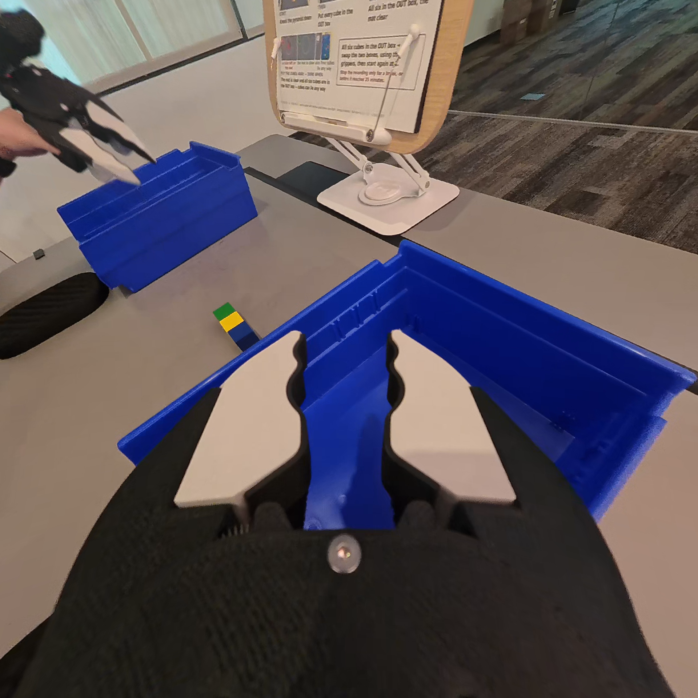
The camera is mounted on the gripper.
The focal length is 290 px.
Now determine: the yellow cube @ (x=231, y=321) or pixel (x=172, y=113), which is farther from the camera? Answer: Pixel (x=172, y=113)
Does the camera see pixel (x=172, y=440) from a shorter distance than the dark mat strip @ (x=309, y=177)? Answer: Yes
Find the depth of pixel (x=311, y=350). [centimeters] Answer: 26.3 centimeters
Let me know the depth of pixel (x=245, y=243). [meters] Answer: 0.523 meters
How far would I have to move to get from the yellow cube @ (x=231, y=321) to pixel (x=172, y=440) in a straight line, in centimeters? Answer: 31.8 centimeters
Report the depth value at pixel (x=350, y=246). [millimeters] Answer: 457 millimeters
